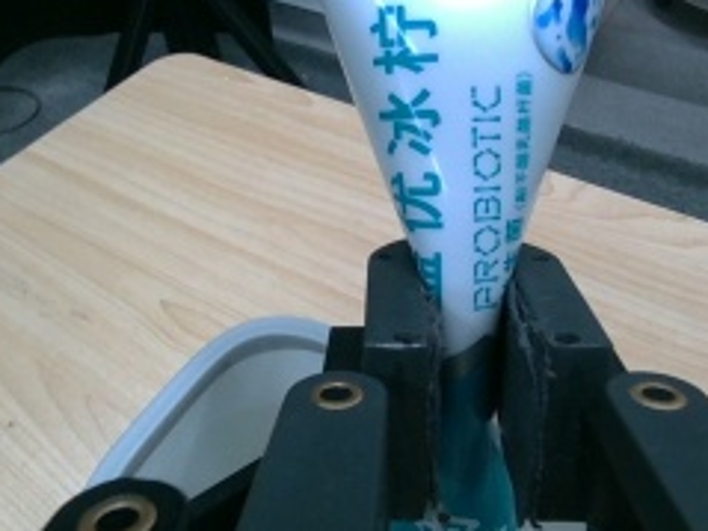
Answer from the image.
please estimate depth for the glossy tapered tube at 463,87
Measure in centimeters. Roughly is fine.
Roughly 7 centimeters from the viewpoint.
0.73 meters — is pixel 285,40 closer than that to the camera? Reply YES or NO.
NO
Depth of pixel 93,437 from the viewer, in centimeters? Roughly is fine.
About 28 centimeters.
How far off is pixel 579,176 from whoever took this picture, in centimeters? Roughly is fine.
The depth is 123 centimeters.
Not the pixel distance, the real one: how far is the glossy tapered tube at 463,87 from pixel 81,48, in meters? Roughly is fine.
I'd say 1.83 meters.
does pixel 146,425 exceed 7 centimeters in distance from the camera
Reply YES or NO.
YES
